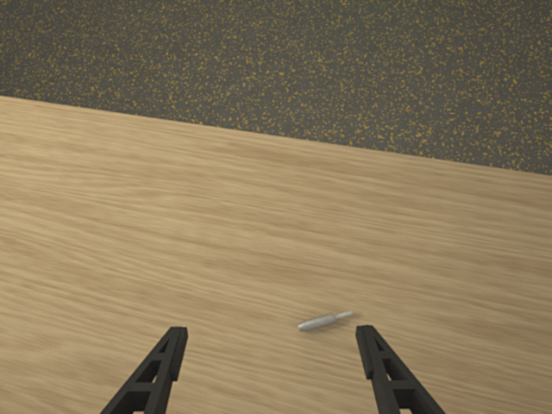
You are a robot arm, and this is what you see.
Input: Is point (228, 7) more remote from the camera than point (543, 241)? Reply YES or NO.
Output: YES
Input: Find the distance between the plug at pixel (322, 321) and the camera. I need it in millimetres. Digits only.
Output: 336
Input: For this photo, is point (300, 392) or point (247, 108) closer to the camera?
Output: point (300, 392)
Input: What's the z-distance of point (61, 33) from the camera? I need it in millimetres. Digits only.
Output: 1731
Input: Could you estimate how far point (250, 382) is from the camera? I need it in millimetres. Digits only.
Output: 332
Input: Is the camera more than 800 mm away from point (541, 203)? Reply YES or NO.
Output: NO
